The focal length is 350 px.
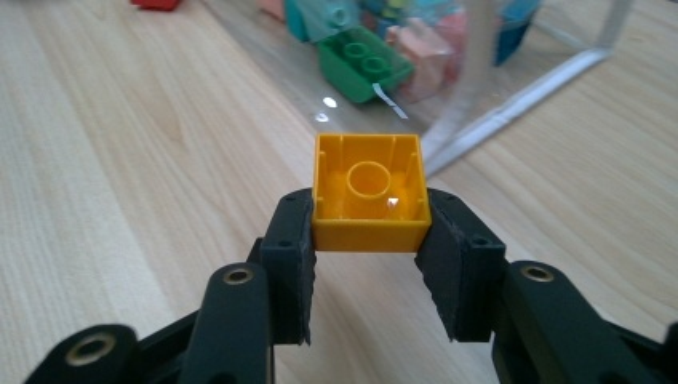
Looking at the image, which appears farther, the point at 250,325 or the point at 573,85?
the point at 573,85

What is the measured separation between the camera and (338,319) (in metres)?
0.138

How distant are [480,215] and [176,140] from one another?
161 mm

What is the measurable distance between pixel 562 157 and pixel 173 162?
8.07 inches

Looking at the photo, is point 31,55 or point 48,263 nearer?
point 48,263

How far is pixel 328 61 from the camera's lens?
0.651 feet

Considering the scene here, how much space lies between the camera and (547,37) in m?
0.244

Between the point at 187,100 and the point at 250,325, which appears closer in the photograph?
the point at 250,325

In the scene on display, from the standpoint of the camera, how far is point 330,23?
0.192 meters

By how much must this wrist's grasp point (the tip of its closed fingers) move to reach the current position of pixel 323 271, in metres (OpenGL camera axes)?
(-0.015, -0.025, -0.036)

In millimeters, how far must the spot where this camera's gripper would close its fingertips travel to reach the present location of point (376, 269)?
45

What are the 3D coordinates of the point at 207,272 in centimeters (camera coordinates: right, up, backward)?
(-5.6, -3.4, -14.8)

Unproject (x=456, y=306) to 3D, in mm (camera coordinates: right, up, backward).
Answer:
(25, -24, -74)

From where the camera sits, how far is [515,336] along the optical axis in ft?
0.216

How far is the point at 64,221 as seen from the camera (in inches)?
6.27

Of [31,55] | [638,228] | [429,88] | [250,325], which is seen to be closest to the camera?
[250,325]

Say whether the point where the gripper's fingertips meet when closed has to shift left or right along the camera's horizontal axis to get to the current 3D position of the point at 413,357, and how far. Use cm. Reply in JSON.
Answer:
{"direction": "right", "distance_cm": 1.9}

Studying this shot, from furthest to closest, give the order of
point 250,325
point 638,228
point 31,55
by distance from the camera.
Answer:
point 31,55, point 638,228, point 250,325

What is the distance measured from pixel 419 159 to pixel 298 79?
0.141 metres

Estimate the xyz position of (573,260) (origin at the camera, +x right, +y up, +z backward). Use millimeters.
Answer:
(104, -30, -153)

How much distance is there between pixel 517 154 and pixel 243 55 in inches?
6.97

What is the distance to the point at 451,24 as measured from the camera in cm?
19.6

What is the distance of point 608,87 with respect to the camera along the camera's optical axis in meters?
0.217

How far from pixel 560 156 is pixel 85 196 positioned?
0.243m

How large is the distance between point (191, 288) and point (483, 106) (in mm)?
183

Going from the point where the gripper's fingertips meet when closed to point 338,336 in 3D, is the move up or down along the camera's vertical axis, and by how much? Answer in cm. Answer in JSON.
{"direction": "down", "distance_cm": 4.7}

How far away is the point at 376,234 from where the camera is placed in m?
0.089
